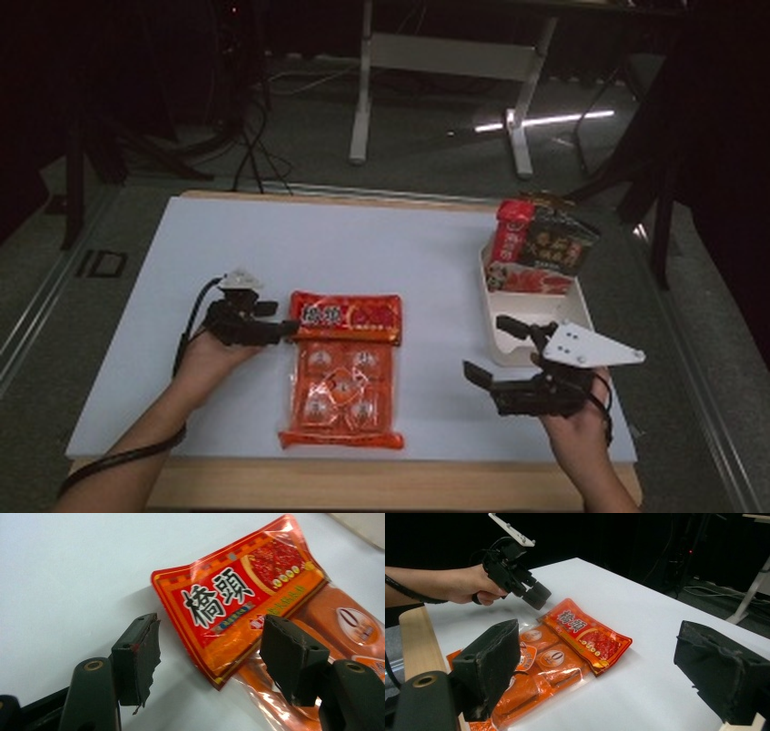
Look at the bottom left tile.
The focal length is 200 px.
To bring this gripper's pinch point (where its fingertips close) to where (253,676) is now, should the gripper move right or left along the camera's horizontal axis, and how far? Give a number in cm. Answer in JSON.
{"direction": "right", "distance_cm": 3.3}

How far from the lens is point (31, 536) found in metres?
0.162

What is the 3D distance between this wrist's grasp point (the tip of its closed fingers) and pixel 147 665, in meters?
0.044

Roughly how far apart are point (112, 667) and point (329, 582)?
8.48 inches

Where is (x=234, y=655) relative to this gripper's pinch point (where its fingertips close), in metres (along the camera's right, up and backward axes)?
(0.019, -0.015, -0.023)

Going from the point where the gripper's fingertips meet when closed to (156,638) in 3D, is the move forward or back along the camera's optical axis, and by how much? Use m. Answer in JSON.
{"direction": "back", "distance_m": 0.018}

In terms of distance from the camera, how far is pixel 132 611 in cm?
14.8

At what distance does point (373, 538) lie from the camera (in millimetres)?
282

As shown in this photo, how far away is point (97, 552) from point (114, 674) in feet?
0.458

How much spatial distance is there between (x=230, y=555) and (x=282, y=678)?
0.423 feet

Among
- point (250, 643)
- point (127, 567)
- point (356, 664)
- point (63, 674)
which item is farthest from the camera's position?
point (127, 567)

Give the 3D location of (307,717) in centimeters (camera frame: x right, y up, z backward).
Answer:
(7.4, -6.2, -12.6)

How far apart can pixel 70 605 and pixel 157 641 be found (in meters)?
0.084

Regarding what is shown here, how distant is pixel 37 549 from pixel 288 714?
0.224 meters

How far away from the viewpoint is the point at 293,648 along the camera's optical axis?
0.077m

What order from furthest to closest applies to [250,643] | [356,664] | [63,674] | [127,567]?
[127,567], [250,643], [63,674], [356,664]

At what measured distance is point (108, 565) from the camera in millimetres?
165

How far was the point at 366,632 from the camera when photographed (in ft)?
0.518

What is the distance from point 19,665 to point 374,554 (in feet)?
1.356

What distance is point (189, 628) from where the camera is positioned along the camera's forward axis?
0.136 m

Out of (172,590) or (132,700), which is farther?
(172,590)

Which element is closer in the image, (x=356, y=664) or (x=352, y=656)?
(x=356, y=664)

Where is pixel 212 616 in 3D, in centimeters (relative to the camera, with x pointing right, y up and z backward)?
(1.5, 0.5, -14.9)

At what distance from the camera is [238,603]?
160mm

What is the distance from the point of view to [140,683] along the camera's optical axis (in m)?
0.074

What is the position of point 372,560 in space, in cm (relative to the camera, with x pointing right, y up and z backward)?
(24.7, 8.5, -26.9)

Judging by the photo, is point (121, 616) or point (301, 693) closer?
point (301, 693)
